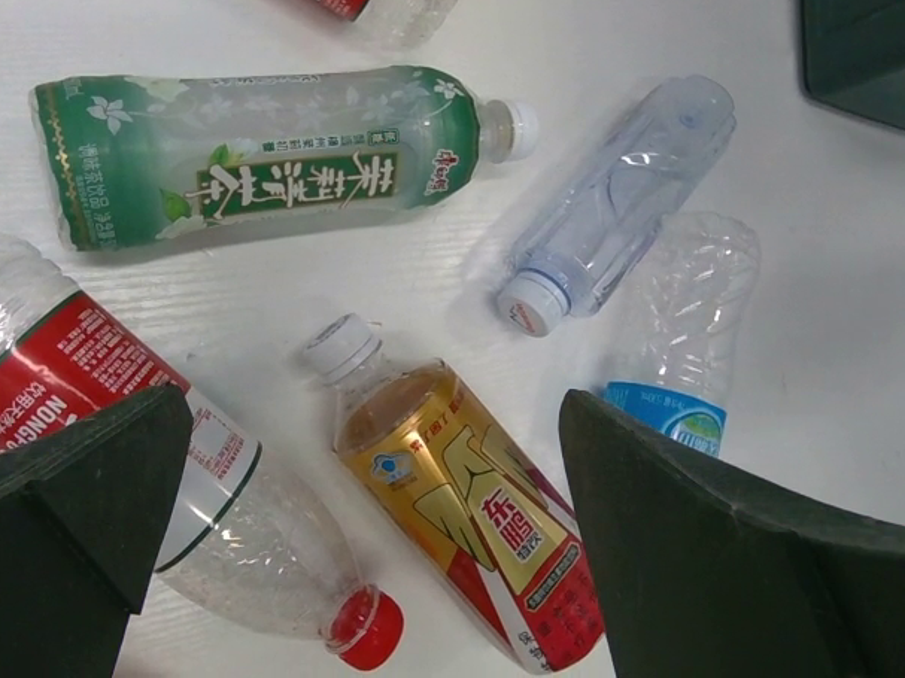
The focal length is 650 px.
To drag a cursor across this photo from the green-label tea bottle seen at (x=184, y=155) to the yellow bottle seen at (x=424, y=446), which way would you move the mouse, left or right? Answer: Right
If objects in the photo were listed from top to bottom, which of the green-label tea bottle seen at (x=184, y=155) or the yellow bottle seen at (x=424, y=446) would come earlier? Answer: The green-label tea bottle
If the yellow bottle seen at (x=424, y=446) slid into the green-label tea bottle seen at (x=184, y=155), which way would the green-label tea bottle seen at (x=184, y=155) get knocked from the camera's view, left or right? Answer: Left
